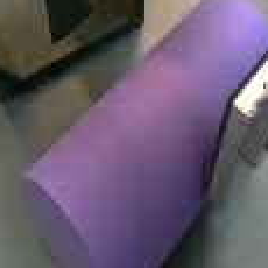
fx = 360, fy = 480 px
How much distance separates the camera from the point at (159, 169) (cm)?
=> around 11.6 cm
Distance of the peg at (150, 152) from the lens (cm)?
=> around 11.6 cm
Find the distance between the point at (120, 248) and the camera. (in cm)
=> around 10.7 cm
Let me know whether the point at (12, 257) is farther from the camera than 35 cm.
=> no
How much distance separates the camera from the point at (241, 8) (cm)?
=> around 15.0 cm
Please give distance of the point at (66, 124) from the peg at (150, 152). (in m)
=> around 0.076 m
